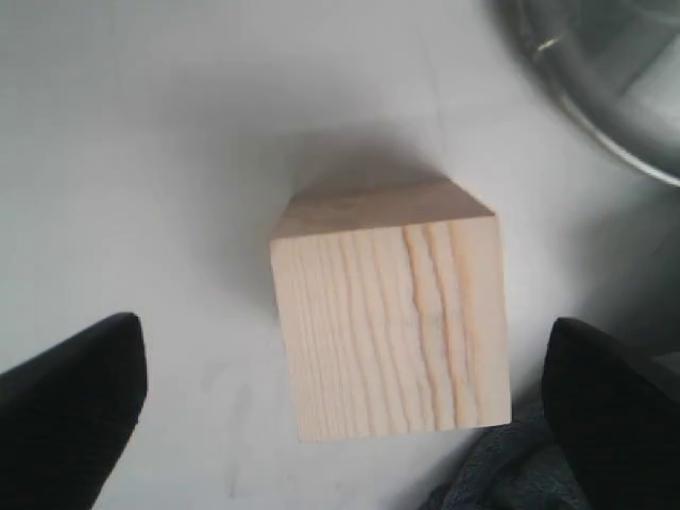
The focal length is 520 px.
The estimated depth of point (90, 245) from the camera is 255 millimetres.
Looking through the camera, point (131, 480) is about 291 millimetres away.
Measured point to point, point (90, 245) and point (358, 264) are 149 millimetres apart.
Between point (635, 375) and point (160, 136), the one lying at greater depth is point (160, 136).
